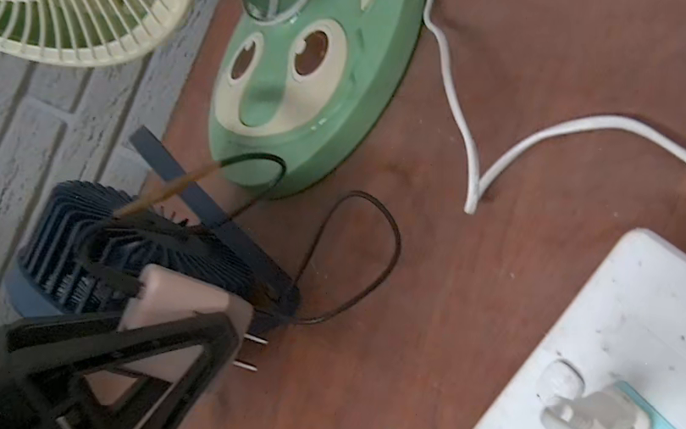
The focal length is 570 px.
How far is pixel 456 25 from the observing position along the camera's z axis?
0.351 metres

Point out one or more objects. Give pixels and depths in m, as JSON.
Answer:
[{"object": "pink plug adapter", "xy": [174, 305], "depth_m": 0.260}, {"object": "small blue fan", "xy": [87, 257], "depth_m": 0.343}, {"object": "white plug", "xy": [601, 420], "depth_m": 0.165}]

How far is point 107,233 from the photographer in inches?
13.90

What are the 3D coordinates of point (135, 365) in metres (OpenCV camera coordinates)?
(-0.086, 0.061, 0.254)

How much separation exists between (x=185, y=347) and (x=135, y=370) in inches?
0.88

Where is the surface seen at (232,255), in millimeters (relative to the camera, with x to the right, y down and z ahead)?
(-68, 27, 385)

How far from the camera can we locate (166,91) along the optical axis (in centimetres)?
70.2

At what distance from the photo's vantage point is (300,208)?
16.08 inches

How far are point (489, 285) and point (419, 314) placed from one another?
0.044 meters

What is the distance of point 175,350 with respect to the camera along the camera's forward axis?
261 mm

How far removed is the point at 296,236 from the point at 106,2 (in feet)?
0.525

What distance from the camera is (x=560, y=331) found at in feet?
0.654

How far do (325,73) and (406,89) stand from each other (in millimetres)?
56

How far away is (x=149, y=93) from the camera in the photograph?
0.696 m

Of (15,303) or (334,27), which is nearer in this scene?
(15,303)

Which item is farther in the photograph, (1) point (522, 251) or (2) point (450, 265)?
(2) point (450, 265)

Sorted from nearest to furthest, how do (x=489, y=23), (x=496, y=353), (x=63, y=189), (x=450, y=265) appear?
(x=496, y=353)
(x=450, y=265)
(x=489, y=23)
(x=63, y=189)

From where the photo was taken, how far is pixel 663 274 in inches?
7.00
